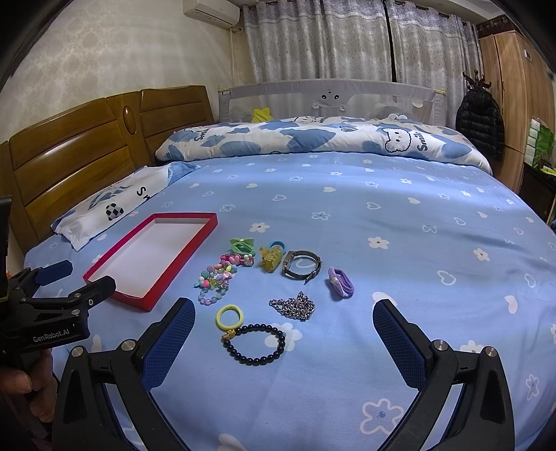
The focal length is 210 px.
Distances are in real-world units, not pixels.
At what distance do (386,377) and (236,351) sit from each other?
0.168 meters

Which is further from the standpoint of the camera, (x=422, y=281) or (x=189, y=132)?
(x=189, y=132)

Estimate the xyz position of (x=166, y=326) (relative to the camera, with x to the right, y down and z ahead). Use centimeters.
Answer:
(-5.1, 3.9, 7.8)

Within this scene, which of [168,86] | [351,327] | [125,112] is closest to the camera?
[351,327]

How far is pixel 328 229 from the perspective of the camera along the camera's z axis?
0.428m

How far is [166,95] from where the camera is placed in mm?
1090

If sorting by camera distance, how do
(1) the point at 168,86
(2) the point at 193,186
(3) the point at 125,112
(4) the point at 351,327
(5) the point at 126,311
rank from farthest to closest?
(1) the point at 168,86
(3) the point at 125,112
(2) the point at 193,186
(5) the point at 126,311
(4) the point at 351,327

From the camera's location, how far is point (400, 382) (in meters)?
0.159

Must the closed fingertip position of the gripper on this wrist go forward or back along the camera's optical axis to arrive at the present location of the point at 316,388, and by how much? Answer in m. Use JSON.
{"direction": "forward", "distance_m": 0.044}

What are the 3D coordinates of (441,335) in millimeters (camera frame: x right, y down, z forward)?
(202, 125, 195)

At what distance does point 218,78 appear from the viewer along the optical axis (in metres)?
1.655

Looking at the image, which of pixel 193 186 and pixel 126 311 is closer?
pixel 126 311

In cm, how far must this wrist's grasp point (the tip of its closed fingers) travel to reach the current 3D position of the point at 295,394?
12.5

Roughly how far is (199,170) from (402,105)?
151.5 cm

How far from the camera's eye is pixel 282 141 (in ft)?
3.283

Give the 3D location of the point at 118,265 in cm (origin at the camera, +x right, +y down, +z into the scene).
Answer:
(-36.1, 6.1, 36.7)

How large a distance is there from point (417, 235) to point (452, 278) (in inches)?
5.29

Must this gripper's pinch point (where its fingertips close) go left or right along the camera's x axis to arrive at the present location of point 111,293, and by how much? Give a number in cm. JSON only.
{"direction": "left", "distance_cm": 15.5}

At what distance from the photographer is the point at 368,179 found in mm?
651

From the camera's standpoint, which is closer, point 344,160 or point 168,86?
point 344,160

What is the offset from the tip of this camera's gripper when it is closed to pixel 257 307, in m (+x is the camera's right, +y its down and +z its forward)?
(-0.035, 0.057, 0.148)

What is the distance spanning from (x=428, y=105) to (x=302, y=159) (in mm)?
1275

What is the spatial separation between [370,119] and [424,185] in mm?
854

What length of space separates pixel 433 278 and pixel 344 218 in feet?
0.768

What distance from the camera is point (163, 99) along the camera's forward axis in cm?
107.7

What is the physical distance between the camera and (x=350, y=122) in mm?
1091

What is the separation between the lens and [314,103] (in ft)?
4.643
